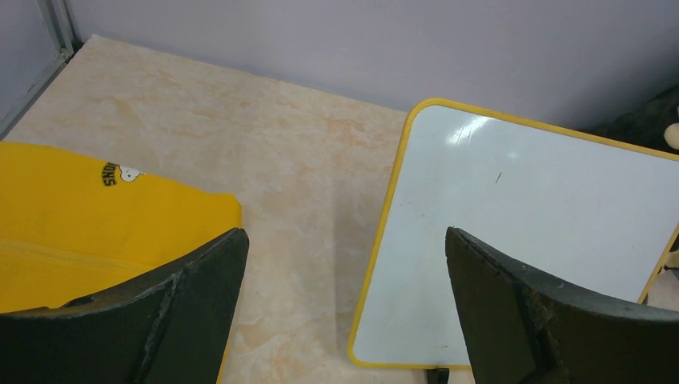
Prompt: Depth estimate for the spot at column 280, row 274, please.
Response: 41.8 centimeters

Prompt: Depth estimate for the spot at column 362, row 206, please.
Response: 52.2 centimeters

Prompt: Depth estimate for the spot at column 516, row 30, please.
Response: 59.8 centimeters

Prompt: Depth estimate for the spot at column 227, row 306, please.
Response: 12.2 centimeters

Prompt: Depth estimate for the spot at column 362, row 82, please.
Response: 67.1 centimeters

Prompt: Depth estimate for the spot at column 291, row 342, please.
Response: 37.4 centimeters

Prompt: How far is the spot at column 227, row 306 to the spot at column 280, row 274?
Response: 30.3 centimeters

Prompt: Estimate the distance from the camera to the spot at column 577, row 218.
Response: 35.1 centimeters

